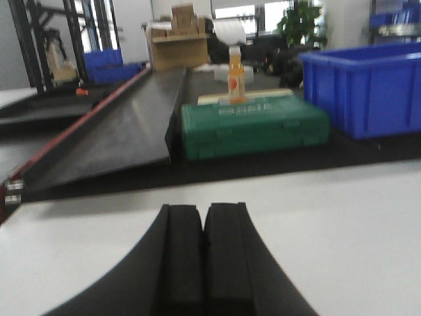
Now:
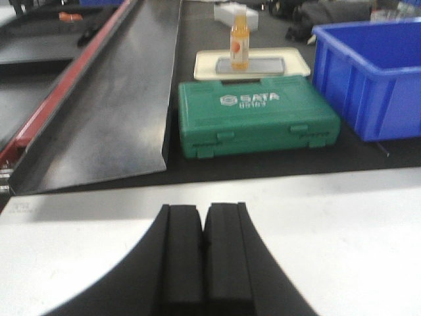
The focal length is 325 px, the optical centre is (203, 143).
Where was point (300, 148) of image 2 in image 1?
[295, 146]
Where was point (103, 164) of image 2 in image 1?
[110, 162]
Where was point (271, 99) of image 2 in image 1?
[265, 108]
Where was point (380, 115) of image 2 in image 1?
[365, 109]
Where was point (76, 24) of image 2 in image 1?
[91, 95]
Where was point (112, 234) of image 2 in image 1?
[117, 221]
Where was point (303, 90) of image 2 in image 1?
[295, 102]
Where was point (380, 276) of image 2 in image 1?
[383, 232]
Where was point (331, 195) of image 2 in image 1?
[329, 180]
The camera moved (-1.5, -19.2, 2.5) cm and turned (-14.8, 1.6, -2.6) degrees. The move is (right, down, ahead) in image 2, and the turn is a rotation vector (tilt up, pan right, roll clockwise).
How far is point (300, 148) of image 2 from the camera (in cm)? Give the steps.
Same point in image 1: (295, 146)
Lens distortion: small
With the camera's turn undone = (295, 146) rotated by (14.8, -1.6, 2.6) degrees = (290, 65)
Disparity in y = 65 - 148 = -83 px
Pixels from centre = 65 - 143 = -78 px
Depth = (focal length * move down - pixels from centre * move ahead) / disparity = (325 * (-19.2) - (-78) * 2.5) / (-83) = (-6240 - (-195)) / (-83) = -6045 / (-83) = 72.8 cm
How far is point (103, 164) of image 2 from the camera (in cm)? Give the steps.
Same point in image 1: (110, 162)
Lens distortion: small
With the camera's turn undone = (110, 162) rotated by (14.8, -1.6, 2.6) degrees = (99, 72)
Disparity in y = 72 - 164 = -92 px
Pixels from centre = 72 - 143 = -71 px
Depth = (focal length * move down - pixels from centre * move ahead) / disparity = (325 * (-19.2) - (-71) * 2.5) / (-92) = (-6240 - (-177.5)) / (-92) = -6062.5 / (-92) = 65.9 cm
